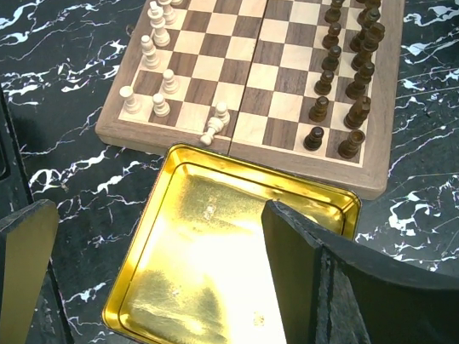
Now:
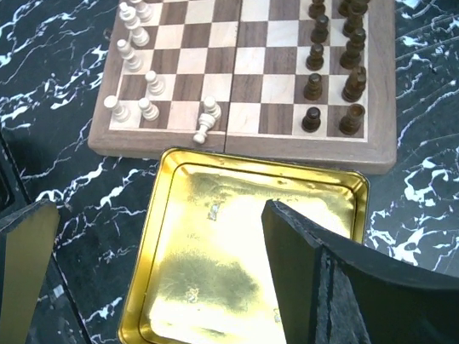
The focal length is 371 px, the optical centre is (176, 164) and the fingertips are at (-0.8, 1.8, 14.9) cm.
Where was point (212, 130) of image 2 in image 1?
[218, 134]
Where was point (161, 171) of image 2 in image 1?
[165, 164]
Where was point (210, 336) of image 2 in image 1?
[189, 333]
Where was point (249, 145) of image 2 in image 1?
[251, 153]
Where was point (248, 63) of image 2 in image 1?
[260, 78]
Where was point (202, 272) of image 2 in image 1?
[189, 269]
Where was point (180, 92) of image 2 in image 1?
[192, 94]
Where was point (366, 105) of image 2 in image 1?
[365, 133]
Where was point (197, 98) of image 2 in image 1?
[208, 102]
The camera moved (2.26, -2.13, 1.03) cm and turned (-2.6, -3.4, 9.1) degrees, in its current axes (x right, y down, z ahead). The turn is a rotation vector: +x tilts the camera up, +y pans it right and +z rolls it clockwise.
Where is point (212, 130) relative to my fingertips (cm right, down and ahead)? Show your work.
In image 1: (218, 134)
Lens distortion: small
With the camera's turn undone = (218, 134) rotated by (2.6, 3.4, -9.1) degrees = (234, 109)
Disparity in x = 234 − 212 = 22 px
Pixels from centre = 234 − 176 = 58 px
Depth = (focal length × move right − pixels from centre × move ahead) ÷ disparity = (371 × 2.26 − 58 × 1.03) ÷ 22 = (838.46 − 59.74) ÷ 22 = 778.72 ÷ 22 = 35.4 cm
Right of the camera = (x − centre x) × depth ÷ focal length = (212 − 176) × 35.4 ÷ 371 = 3.4 cm
Down from the camera = (y − centre y) × depth ÷ focal length = (130 − 164) × 35.4 ÷ 371 = -3.2 cm
Offset = (right, down, depth) − fingertips = (3.4, -3.2, 35.4) − (-0.8, 1.8, 14.9) = (4.2, -5.0, 20.5) cm
Would the fingertips close on that exact spot? no
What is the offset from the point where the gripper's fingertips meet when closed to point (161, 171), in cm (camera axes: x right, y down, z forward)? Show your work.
In image 1: (165, 164)
Lens distortion: small
With the camera's turn undone = (165, 164) rotated by (2.6, 3.4, -9.1) degrees = (186, 147)
Disparity in x = 186 − 161 = 25 px
Pixels from centre = 186 − 176 = 10 px
Depth = (focal length × move right − pixels from centre × move ahead) ÷ disparity = (371 × 2.26 − 10 × 1.03) ÷ 25 = (838.46 − 10.3) ÷ 25 = 828.16 ÷ 25 = 33.1 cm
Right of the camera = (x − centre x) × depth ÷ focal length = (161 − 176) × 33.1 ÷ 371 = -1.3 cm
Down from the camera = (y − centre y) × depth ÷ focal length = (171 − 164) × 33.1 ÷ 371 = 0.6 cm
Offset = (right, down, depth) − fingertips = (-1.3, 0.6, 33.1) − (-0.8, 1.8, 14.9) = (-0.5, -1.2, 18.2) cm
Would the fingertips close on that exact spot? no
